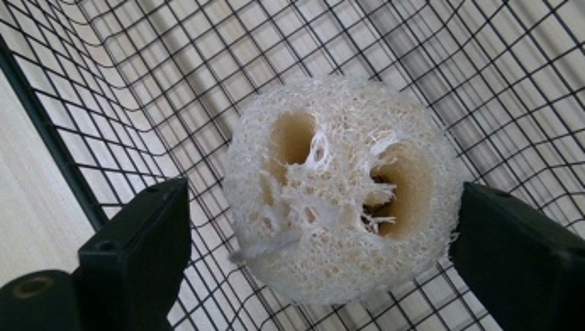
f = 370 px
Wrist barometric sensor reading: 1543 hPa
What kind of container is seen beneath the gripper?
A dark wire mesh basket
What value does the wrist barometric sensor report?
1543 hPa
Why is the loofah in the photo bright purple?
The loofah isn't purple; it is a pale cream colour.
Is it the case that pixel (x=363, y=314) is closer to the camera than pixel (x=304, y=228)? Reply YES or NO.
NO.
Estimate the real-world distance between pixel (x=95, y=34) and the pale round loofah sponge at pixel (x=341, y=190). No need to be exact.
0.16 meters.
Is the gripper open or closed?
The gripper is open, with its two jaws spread wide apart.
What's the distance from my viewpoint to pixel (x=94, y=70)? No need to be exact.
0.18 meters.
